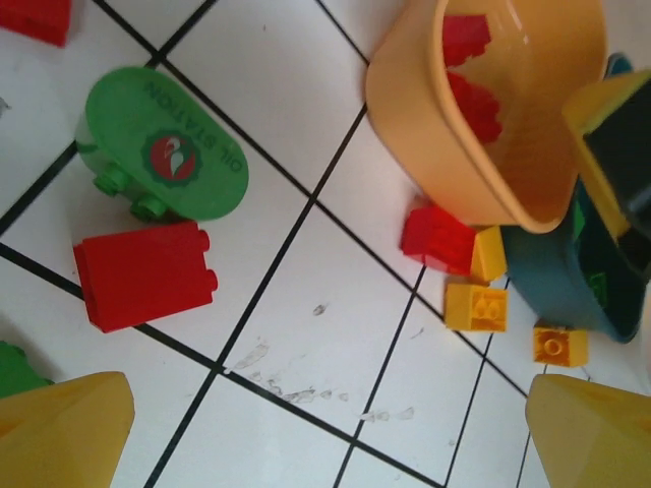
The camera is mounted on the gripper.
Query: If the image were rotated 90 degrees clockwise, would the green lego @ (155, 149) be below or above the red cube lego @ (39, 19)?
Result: Below
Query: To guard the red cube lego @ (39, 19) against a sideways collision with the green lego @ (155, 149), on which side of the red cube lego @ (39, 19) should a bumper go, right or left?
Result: Right
